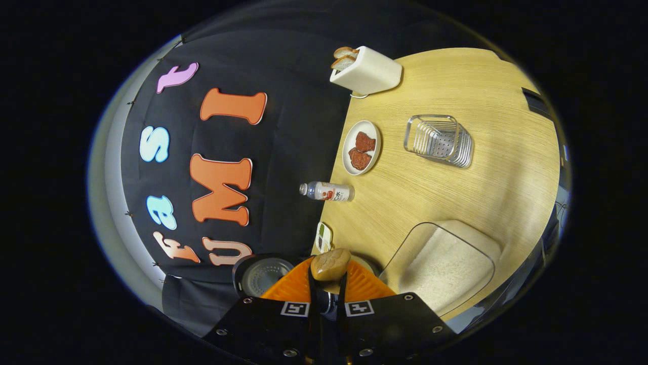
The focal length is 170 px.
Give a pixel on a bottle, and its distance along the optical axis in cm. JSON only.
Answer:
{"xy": [328, 191], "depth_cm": 52.0}

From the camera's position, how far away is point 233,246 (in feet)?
2.507

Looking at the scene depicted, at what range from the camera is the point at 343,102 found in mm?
677

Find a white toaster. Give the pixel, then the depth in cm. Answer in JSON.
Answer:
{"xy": [367, 73], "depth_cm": 32.8}

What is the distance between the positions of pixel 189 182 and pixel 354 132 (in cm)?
76.5

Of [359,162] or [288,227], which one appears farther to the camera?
[288,227]

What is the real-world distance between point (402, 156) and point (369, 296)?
1.212 feet

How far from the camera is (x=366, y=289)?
84mm

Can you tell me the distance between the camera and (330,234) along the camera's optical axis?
70.8cm

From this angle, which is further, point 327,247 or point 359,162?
point 327,247

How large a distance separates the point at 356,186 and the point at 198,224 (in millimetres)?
816

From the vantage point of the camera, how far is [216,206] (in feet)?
2.124

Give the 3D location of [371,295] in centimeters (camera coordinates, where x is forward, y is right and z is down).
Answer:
(7.7, 2.9, 7.8)

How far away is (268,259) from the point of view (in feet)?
1.355

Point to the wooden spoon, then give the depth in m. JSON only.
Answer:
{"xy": [330, 264], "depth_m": 0.106}

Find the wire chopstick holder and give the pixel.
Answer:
(440,141)

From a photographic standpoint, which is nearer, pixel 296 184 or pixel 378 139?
pixel 378 139

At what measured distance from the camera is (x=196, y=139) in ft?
1.684

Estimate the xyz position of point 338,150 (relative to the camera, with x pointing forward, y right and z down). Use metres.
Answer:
(0.739, 0.065, -0.186)

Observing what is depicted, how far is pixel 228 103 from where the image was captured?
50.9 cm

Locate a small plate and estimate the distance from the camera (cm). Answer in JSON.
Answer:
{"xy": [360, 148], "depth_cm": 52.5}

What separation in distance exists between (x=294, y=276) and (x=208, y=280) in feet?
4.226
